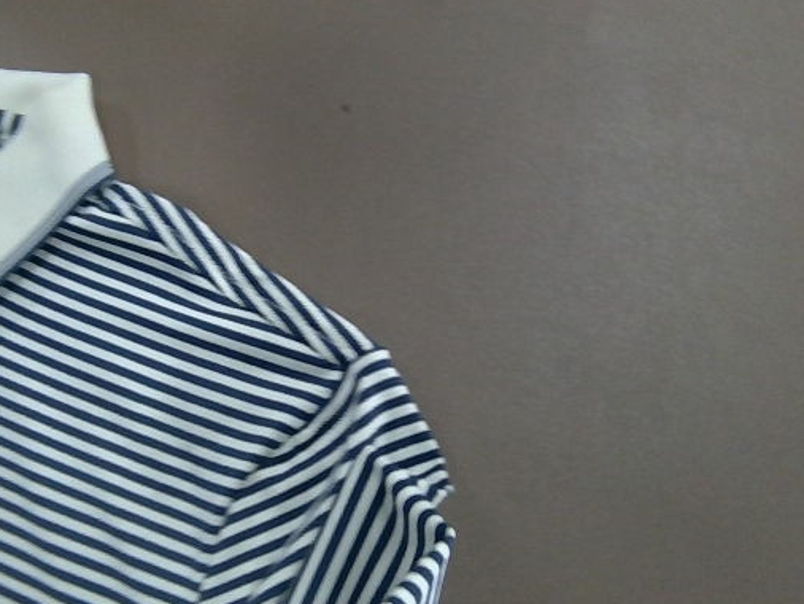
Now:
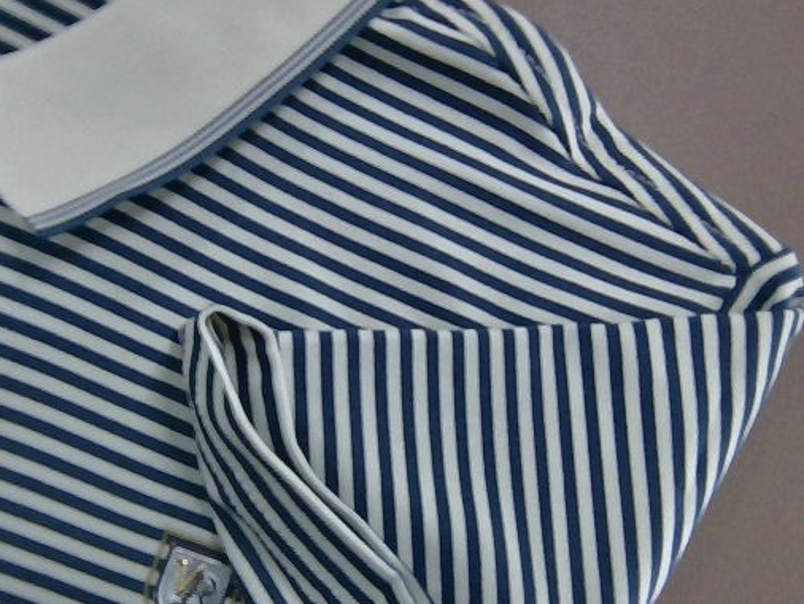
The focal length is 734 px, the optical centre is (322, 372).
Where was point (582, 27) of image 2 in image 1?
[243, 198]
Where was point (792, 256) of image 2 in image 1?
[382, 352]
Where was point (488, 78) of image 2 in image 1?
[148, 246]
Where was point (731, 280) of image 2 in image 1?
[337, 374]
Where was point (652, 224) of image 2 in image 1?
[277, 336]
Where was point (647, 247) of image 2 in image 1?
[275, 353]
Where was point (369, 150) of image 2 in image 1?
[78, 302]
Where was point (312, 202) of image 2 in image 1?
[39, 340]
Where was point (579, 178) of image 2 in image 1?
[226, 307]
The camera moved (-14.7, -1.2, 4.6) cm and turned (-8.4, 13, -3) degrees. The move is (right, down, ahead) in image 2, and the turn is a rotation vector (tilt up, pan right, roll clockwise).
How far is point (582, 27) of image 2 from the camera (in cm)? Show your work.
Same point in image 1: (243, 198)
Lens distortion: small
With the camera's turn undone = (243, 198) rotated by (8.4, -13, 3) degrees = (72, 57)
Disparity in x = 72 - 582 = -510 px
Pixels from centre = 72 - 322 = -250 px
Depth = (focal length * move right - pixels from centre * move ahead) / disparity = (734 * (-14.7) - (-250) * 4.6) / (-510) = (-10789.8 - (-1150)) / (-510) = -9639.8 / (-510) = 18.9 cm
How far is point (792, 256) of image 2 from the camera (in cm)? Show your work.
Same point in image 1: (382, 352)
Lens distortion: small
With the camera's turn undone = (382, 352) rotated by (8.4, -13, 3) degrees = (218, 241)
Disparity in x = 218 - 792 = -574 px
Pixels from centre = 218 - 322 = -104 px
Depth = (focal length * move right - pixels from centre * move ahead) / disparity = (734 * (-14.7) - (-104) * 4.6) / (-574) = (-10789.8 - (-478.4)) / (-574) = -10311.4 / (-574) = 18.0 cm
